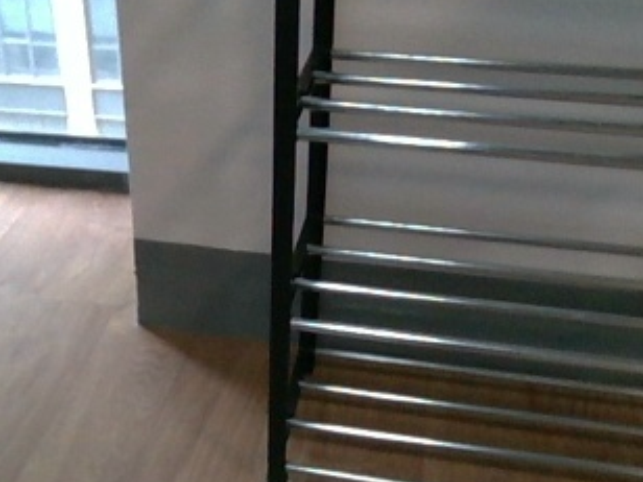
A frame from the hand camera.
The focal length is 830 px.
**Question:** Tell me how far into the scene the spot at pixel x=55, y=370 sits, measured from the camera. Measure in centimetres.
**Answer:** 93.6 cm

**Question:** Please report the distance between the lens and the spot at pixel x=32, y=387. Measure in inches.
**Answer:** 35.8 in

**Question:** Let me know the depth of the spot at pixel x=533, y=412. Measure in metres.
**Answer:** 0.916 m

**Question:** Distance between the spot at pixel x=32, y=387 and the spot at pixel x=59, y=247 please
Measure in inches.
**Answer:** 12.1 in

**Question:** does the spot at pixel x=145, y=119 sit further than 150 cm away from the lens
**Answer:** no

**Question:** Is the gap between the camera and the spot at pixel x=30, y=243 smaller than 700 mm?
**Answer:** no

